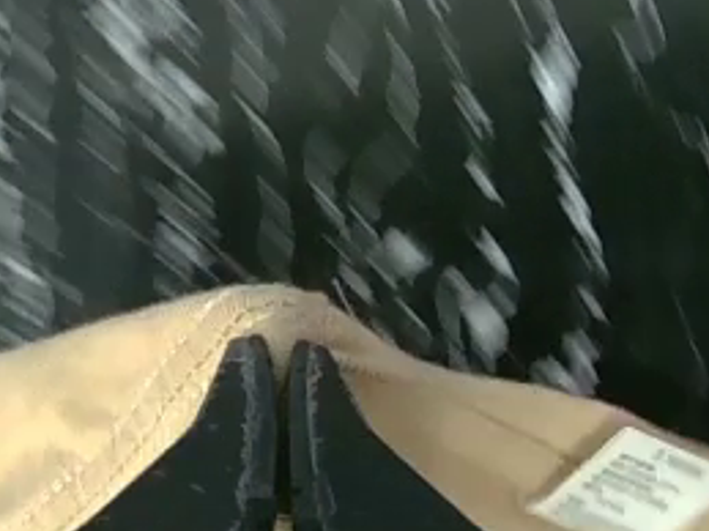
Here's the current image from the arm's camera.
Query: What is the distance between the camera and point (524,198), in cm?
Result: 46.9
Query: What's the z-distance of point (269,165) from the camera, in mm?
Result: 519
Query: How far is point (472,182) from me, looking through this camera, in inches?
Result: 18.9
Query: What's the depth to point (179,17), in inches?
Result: 21.7
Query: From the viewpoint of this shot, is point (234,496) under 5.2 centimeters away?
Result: no
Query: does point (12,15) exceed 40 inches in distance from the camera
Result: no
